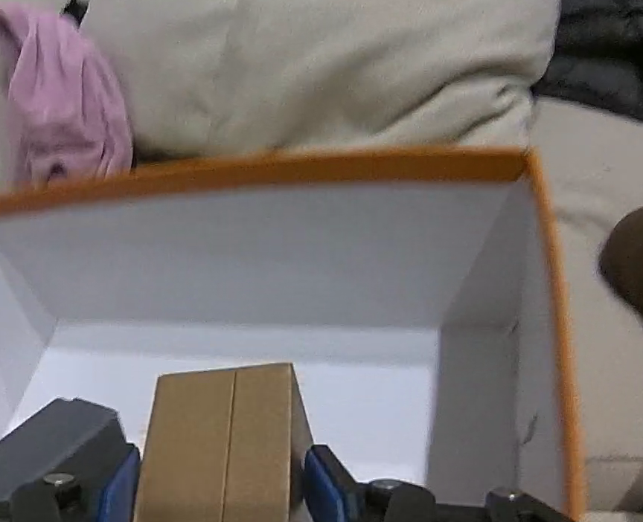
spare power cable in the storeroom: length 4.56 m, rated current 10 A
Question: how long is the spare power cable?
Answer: 4.56 m

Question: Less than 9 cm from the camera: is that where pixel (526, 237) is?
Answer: no

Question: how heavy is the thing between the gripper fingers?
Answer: Can't tell its weight from a photo.

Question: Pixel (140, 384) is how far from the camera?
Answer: about 29.6 cm

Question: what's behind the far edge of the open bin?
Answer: a beige cushion and pinkish-purple cloth

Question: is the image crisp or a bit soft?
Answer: a bit soft

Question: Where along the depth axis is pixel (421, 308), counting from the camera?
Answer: about 27.5 cm

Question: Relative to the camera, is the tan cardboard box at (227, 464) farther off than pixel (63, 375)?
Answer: no

